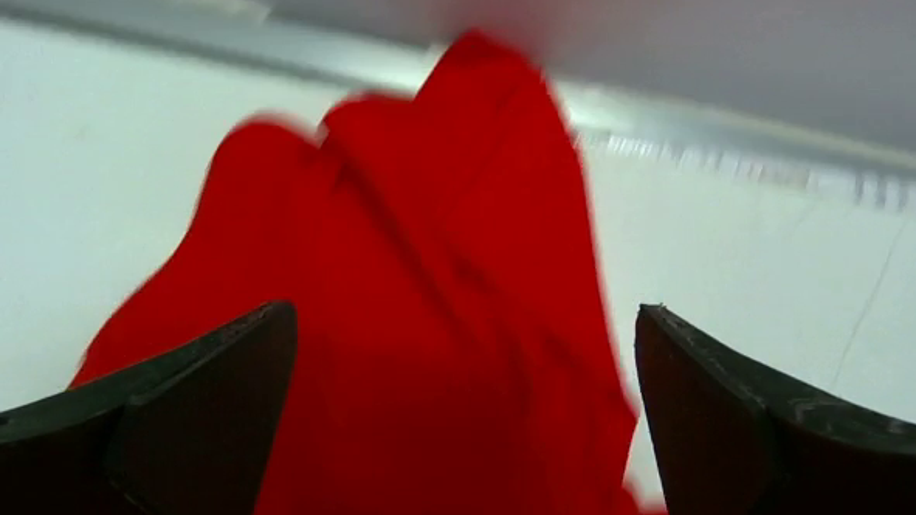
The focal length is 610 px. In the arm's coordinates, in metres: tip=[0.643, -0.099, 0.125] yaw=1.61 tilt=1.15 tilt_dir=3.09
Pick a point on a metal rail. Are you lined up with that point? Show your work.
Metal rail: pixel (746, 158)
Where the gripper would land, going straight down: (424, 350)
Error right in the image ≈ 0.148 m
Error up in the image ≈ 0.091 m
Image right, in the arm's axes = (cos(yaw), sin(yaw)) = (cos(1.61), sin(1.61)) = (-0.039, 0.999)
Image up, in the arm's axes = (-sin(yaw), cos(yaw)) = (-0.999, -0.039)
Move = error right × image right + error up × image up = 0.148 × (-0.039, 0.999) + 0.091 × (-0.999, -0.039) = (-0.097, 0.144) m
Goal = tip + move = (0.643, -0.099) + (-0.097, 0.144) = (0.546, 0.045) m
Length of the move = √((-0.097)² + 0.144²) = 0.174 m
Lined up (within 0.02 m)? 0.174 ≥ 0.02, so no
